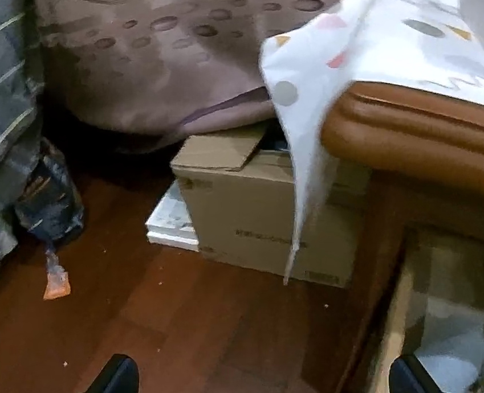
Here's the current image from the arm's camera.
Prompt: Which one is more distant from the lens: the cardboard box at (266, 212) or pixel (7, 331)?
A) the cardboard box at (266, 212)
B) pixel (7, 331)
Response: B

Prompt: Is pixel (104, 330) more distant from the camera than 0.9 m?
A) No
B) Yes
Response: A

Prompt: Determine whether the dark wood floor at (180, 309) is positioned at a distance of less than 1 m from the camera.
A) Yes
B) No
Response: A

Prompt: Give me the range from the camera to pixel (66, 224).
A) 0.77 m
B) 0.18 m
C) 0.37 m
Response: A

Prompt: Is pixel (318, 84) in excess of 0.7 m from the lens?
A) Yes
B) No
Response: B

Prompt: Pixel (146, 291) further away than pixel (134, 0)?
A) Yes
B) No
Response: A

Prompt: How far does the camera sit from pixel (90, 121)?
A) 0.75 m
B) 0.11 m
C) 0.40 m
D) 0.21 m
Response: A

